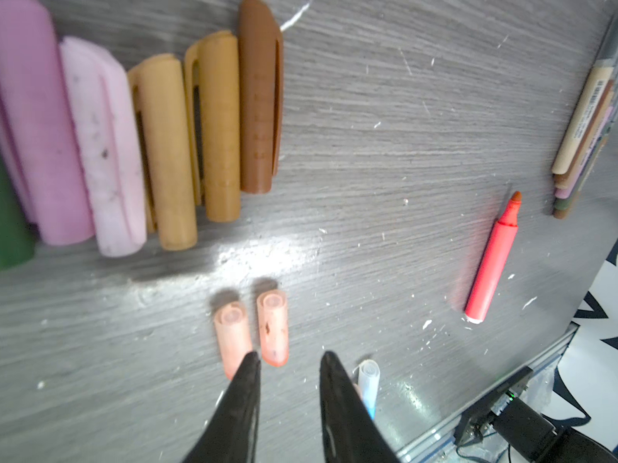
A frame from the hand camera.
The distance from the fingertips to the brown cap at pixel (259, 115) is 86 millimeters.
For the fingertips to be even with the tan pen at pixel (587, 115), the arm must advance 164 millimeters.
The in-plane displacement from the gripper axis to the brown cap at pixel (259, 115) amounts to 9 millimeters left and 78 millimeters up.
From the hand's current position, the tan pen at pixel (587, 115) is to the right.
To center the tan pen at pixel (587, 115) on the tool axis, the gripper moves 249 millimeters right and 66 millimeters up.
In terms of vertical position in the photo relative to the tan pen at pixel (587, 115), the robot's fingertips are further down.
